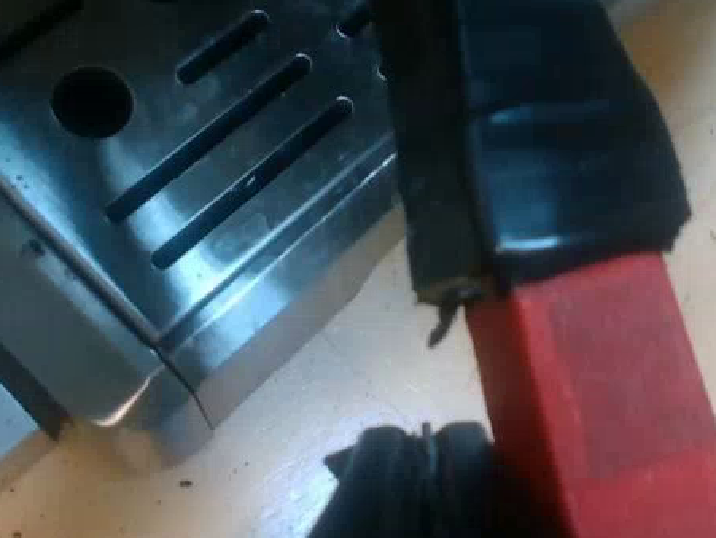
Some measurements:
Range to pixel (549, 194) in cm?
9 cm
Determine whether pixel (390, 440) or pixel (86, 42) is closer to the camera.
pixel (390, 440)
Tell me the distance from the camera to pixel (311, 80). In cm, please.
26 cm
Does the gap between the lens and pixel (91, 350) exceed 50 cm? Yes or no?
no
From the camera, how far is pixel (31, 166) in cm?
23 cm
What's the depth to pixel (602, 27) in cm?
10 cm
